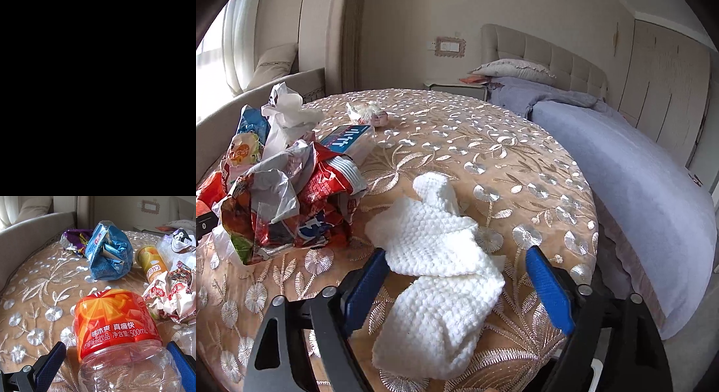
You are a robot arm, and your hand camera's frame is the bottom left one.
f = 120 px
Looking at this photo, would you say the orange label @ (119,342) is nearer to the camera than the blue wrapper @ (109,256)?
Yes.
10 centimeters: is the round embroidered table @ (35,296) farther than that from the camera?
Yes.
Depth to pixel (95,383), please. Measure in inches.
2.5 inches.
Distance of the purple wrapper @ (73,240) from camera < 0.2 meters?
No.
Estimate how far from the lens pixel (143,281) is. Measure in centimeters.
20.2 centimeters.
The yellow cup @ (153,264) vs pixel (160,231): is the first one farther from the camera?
No.
